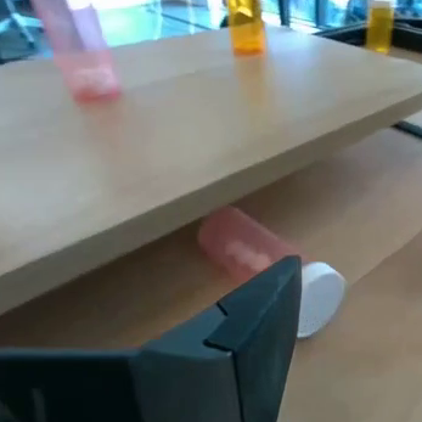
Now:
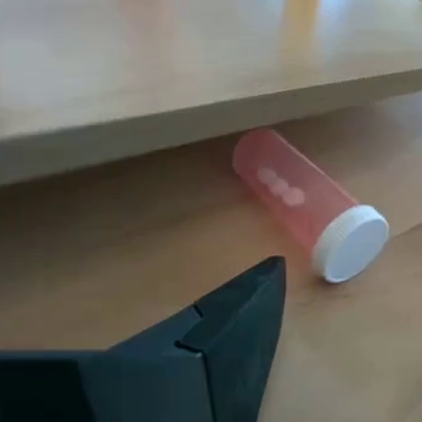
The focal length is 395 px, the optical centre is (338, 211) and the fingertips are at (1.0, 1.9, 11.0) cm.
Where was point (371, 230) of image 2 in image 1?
[324, 285]
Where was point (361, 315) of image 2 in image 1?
[333, 364]
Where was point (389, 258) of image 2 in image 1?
[354, 303]
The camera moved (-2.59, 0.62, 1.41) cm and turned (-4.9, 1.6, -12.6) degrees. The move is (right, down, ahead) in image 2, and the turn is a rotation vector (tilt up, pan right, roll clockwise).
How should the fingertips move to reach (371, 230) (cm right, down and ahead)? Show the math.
Match in image 1: (324, 285)
Lens distortion: small
With the camera's turn undone = (324, 285) rotated by (4.9, -1.6, 12.6) degrees = (301, 245)
Disparity in x = 301 − 371 = -70 px
Pixels from centre = 301 − 338 = -37 px
Depth = (focal length × move right − pixels from centre × move ahead) ÷ disparity = (395 × (-2.59) − (-37) × 1.41) ÷ (-70) = (-1023.05 − (-52.17)) ÷ (-70) = -970.88 ÷ (-70) = 13.9 cm
Right of the camera = (x − centre x) × depth ÷ focal length = (371 − 338) × 13.9 ÷ 395 = 1.2 cm
Down from the camera = (y − centre y) × depth ÷ focal length = (230 − 211) × 13.9 ÷ 395 = 0.7 cm
From the fingertips = (right, down, depth) − fingertips = (1.2, 0.7, 13.9) − (1.0, 1.9, 11.0) = (0.2, -1.2, 2.9) cm
Between the fingers? no
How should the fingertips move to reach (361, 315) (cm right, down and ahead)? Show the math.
Match in image 1: (333, 364)
Lens distortion: small
With the camera's turn undone = (333, 364) rotated by (4.9, -1.6, 12.6) degrees = (294, 321)
Disparity in x = 294 − 361 = -67 px
Pixels from centre = 294 − 338 = -44 px
Depth = (focal length × move right − pixels from centre × move ahead) ÷ disparity = (395 × (-2.59) − (-44) × 1.41) ÷ (-67) = (-1023.05 − (-62.04)) ÷ (-67) = -961.01 ÷ (-67) = 14.3 cm
Right of the camera = (x − centre x) × depth ÷ focal length = (361 − 338) × 14.3 ÷ 395 = 0.8 cm
Down from the camera = (y − centre y) × depth ÷ focal length = (315 − 211) × 14.3 ÷ 395 = 3.8 cm
From the fingertips = (right, down, depth) − fingertips = (0.8, 3.8, 14.3) − (1.0, 1.9, 11.0) = (-0.2, 1.9, 3.3) cm
Between the fingers? no
